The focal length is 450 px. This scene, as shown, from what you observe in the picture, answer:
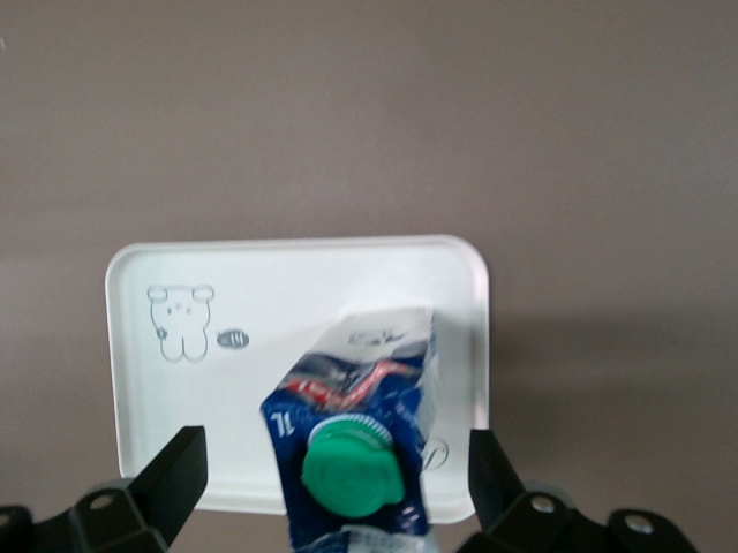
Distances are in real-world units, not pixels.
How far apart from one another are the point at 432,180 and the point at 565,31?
139 millimetres

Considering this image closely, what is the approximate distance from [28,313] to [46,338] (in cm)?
2.7

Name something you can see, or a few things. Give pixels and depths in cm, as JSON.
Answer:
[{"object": "tray", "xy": [220, 392], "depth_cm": 37.1}]

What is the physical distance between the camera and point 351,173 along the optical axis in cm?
34.3

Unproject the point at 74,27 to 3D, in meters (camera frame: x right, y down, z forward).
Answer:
(-0.247, -0.209, 0.367)

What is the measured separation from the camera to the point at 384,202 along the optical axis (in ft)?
1.120

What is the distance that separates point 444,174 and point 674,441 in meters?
0.260

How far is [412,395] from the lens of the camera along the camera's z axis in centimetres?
16.7

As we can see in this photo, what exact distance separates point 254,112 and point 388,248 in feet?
0.496

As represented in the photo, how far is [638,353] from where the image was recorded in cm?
32.4

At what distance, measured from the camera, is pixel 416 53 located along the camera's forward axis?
33.0 cm

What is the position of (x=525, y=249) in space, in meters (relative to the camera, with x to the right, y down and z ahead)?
(0.113, -0.021, 0.330)

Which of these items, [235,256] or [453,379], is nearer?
[453,379]

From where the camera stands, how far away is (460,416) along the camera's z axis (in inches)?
13.24

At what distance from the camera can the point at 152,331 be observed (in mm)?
376

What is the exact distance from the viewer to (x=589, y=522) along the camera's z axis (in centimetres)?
10.6

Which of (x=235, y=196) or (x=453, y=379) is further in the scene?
(x=235, y=196)
